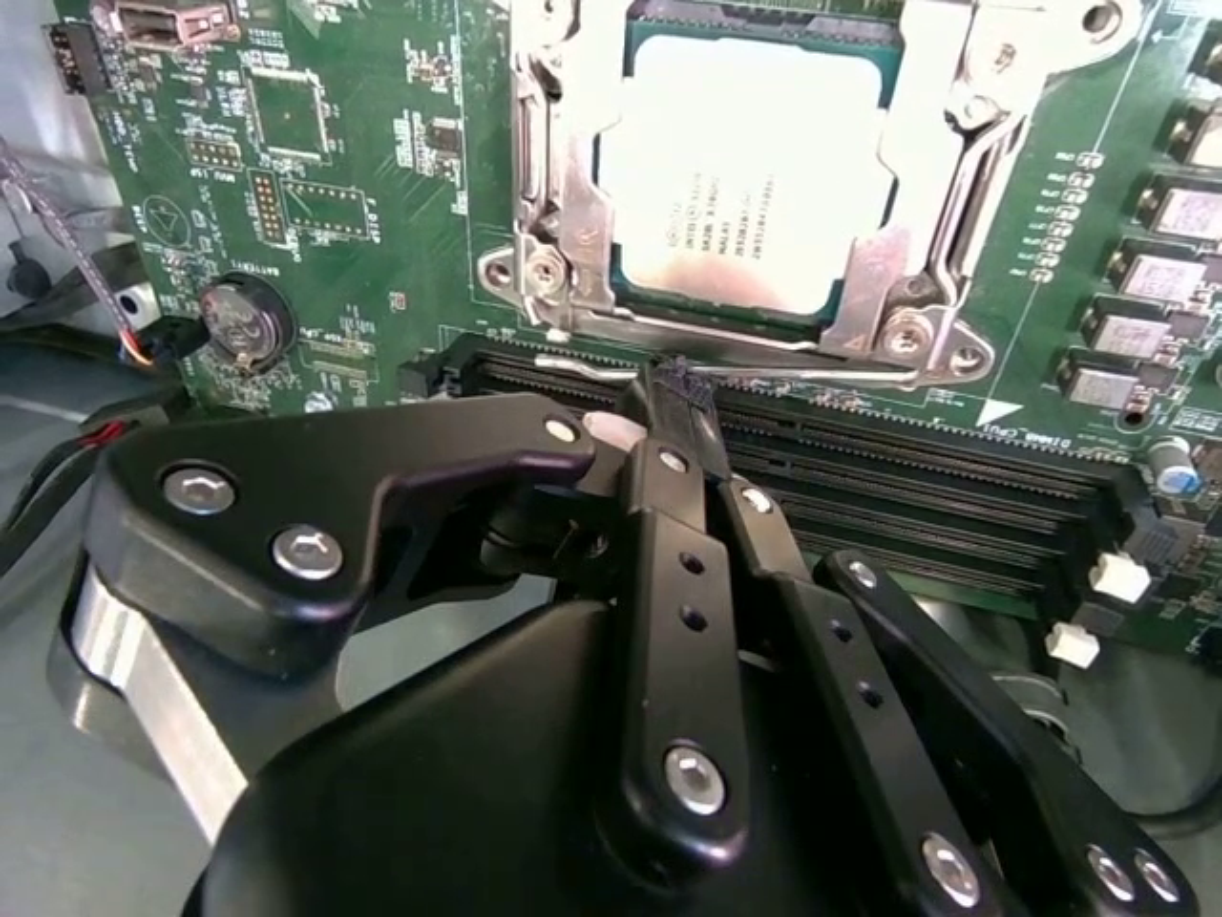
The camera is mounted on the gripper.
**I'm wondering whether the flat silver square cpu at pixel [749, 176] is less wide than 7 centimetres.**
yes

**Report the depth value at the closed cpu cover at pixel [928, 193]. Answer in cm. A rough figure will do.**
12 centimetres

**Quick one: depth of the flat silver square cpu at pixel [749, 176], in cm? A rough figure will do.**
13 centimetres

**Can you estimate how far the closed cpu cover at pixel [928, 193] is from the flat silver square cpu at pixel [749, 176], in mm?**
29 millimetres

